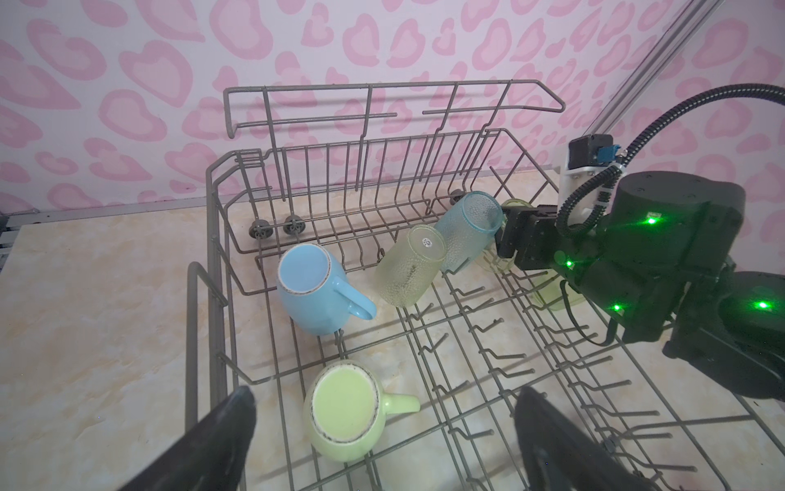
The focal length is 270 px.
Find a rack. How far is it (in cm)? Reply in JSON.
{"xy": [475, 343], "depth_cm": 42.5}
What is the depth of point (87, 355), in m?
0.329
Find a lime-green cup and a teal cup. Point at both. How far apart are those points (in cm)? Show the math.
Lime-green cup: at (347, 406), depth ≈ 22.4 cm
Teal cup: at (320, 299), depth ≈ 28.2 cm
Difference in the image plane ≈ 7.9 cm
Depth difference = 28.2 − 22.4 = 5.8 cm
Straight-line distance = √(difference in the image plane² + depth difference²) = √(7.9² + 5.8²) = 9.8 cm
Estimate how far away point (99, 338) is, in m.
0.340
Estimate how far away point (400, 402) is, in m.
0.248
